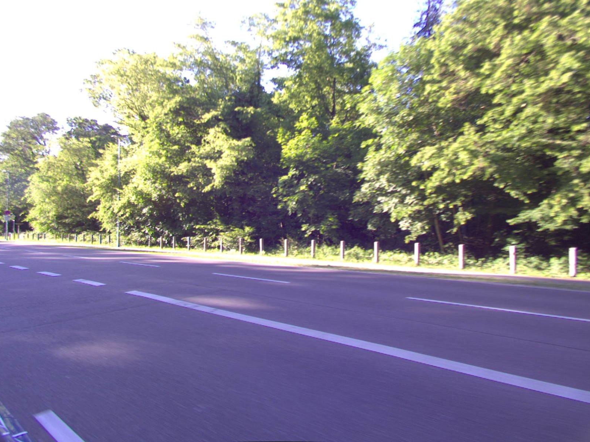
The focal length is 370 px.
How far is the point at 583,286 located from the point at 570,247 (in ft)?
21.9

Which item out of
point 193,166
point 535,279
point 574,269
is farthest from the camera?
point 193,166

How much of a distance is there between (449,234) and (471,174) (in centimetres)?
697

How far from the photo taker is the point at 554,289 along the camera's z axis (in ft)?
25.6

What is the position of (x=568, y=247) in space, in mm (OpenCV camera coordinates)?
(10284, 964, 14275)

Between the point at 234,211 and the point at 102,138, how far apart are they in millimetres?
34448

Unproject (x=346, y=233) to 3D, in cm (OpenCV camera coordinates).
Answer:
(277, 65, 2028)

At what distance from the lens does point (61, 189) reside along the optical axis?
113 ft

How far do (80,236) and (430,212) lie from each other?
3326 centimetres

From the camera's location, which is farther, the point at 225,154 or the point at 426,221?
the point at 225,154

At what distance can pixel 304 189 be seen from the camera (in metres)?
18.3

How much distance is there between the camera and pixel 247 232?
70.3ft

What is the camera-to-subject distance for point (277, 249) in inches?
801

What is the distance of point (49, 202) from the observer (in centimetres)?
3477

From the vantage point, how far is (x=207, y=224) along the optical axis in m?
22.8

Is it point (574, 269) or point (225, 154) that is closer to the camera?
point (574, 269)

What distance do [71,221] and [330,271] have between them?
37.1 m

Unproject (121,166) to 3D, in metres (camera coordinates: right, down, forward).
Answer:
(-12.87, -3.94, 26.74)

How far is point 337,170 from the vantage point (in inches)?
768

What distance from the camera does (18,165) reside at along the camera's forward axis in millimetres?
50695

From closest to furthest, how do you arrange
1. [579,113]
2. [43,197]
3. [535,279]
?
[535,279]
[579,113]
[43,197]

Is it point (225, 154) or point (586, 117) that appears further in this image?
point (225, 154)

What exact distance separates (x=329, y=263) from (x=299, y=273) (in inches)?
126
